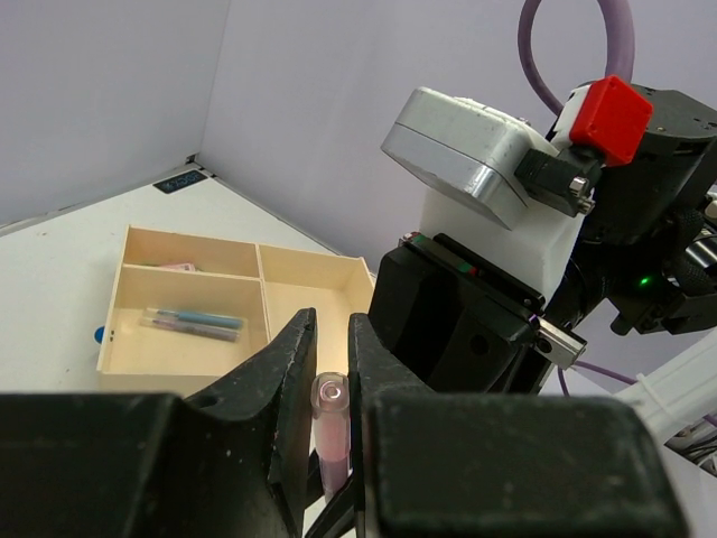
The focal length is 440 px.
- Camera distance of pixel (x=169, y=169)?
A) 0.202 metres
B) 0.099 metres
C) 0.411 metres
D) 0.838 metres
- D
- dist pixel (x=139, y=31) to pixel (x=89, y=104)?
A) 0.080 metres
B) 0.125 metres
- B
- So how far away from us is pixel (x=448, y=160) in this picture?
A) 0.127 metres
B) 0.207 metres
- A
